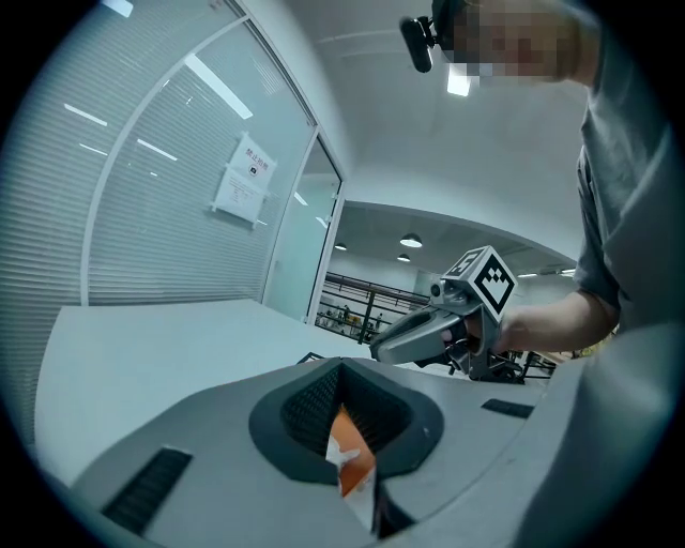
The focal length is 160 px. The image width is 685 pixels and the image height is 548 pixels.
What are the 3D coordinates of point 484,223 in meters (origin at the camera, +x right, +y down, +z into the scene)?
(1.916, -0.687, 1.725)

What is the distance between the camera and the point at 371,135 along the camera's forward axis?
2.274 meters

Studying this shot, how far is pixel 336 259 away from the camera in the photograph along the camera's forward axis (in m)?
5.698

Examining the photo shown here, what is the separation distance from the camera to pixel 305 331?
2.506 ft

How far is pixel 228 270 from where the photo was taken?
2.886ft

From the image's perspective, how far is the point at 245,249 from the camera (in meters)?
0.971

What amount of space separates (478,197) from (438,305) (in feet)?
8.597

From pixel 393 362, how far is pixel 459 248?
597.5 centimetres

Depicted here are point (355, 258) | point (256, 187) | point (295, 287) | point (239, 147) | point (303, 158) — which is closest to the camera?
point (239, 147)

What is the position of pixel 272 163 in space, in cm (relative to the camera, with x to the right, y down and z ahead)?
(-49.0, -76.8, 93.9)

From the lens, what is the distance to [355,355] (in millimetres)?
630

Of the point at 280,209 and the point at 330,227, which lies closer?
the point at 280,209

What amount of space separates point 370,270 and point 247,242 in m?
4.754

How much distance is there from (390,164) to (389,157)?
0.137 metres

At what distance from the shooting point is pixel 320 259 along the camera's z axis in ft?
7.130

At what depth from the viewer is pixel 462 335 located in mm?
162

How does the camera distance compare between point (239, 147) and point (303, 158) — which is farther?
point (303, 158)

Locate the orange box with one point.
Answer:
(346, 435)
